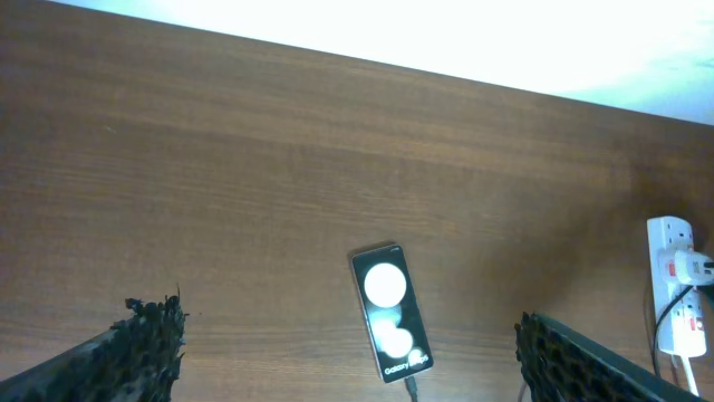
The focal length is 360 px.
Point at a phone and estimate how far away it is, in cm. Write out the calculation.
Pixel: (393, 317)
Endpoints: (373, 248), (408, 375)
Size in pixels = √((408 - 373)² + (375 - 248)²) = 132 px
Physical size ≈ 16.6 cm
Distance from the camera = focal length · physical size / size in pixels = 360 · 16.6 / 132 = 45.3 cm
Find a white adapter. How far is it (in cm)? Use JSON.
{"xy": [681, 271], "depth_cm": 51.8}
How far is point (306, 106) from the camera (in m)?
0.511
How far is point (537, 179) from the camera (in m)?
0.564
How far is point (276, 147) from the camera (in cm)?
49.0
